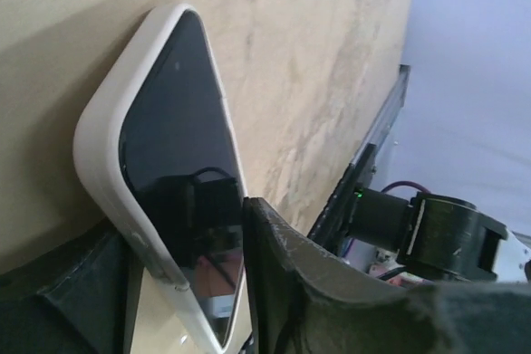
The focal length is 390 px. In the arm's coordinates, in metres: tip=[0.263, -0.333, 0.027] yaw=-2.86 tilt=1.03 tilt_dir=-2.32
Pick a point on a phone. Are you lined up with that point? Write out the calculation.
Phone: at (159, 168)
Spot straight below the gripper: (196, 206)
Gap right in the image ≈ -0.024 m
Gap up in the image ≈ 0.027 m
Image right, in the arm's axes = (cos(yaw), sin(yaw)) = (cos(-2.86), sin(-2.86)) = (-0.961, -0.278)
Image up, in the arm's axes = (-sin(yaw), cos(yaw)) = (0.278, -0.961)
Move = gap right · image right + gap up · image up = -0.024 · (-0.961, -0.278) + 0.027 · (0.278, -0.961) = (0.031, -0.019) m
Goal = tip + move = (0.263, -0.333) + (0.031, -0.019) = (0.294, -0.352) m
Length of the move = √(0.031² + (-0.019)²) = 0.036 m
Lined up (within 0.02 m)? 0.036 ≥ 0.02, so no
